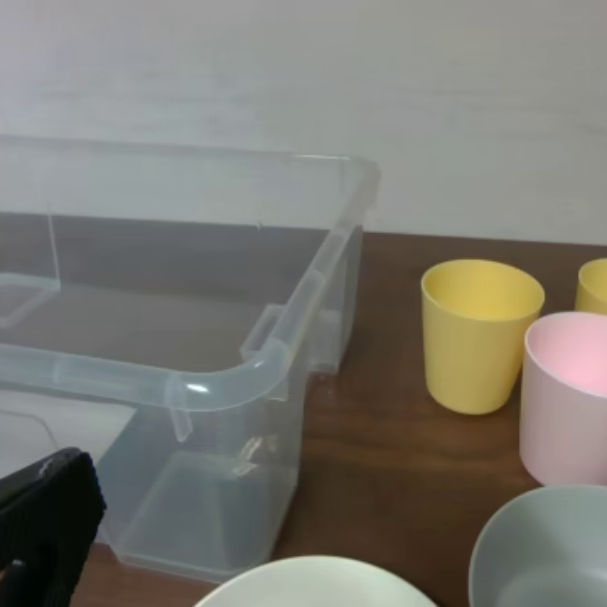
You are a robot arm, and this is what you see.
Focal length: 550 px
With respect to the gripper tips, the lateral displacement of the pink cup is 14.4 centimetres right.
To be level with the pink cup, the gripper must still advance 20.6 centimetres.
